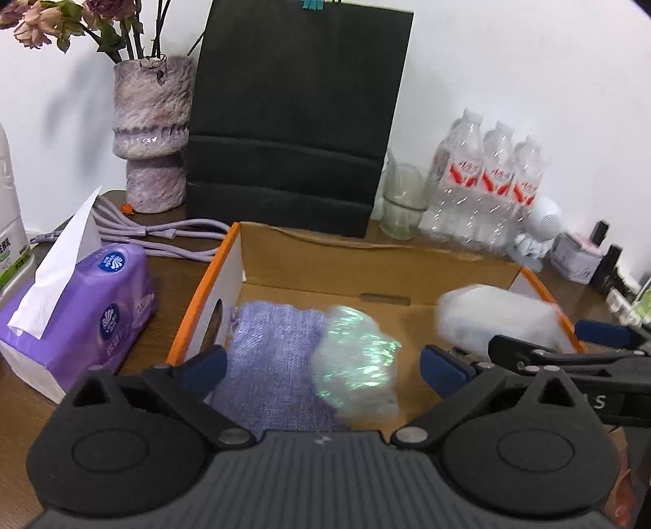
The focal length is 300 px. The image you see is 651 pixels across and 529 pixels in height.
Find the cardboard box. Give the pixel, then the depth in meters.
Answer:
(366, 260), 0.297 meters

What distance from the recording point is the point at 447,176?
1.364 ft

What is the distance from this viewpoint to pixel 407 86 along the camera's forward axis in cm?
39.0

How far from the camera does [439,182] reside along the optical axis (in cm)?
43.2

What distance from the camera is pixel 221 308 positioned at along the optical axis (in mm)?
227

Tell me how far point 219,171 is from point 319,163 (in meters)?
0.13

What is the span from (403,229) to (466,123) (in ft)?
0.65

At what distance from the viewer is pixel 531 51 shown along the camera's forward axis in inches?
12.35

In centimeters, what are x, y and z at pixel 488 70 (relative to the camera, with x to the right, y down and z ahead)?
(26.1, -32.3, 35.3)

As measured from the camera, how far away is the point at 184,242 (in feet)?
1.16

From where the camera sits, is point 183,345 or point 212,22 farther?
point 212,22

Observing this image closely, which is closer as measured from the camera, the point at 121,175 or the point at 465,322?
the point at 465,322

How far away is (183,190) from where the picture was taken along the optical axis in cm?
42.9

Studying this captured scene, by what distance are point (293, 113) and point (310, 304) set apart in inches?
8.73

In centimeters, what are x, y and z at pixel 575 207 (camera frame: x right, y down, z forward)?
(52.7, -13.7, 46.8)

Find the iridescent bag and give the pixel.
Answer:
[356,362]

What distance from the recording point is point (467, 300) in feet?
0.72

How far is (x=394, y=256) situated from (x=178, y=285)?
8.81 inches

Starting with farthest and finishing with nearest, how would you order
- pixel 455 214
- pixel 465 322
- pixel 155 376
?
pixel 455 214
pixel 465 322
pixel 155 376
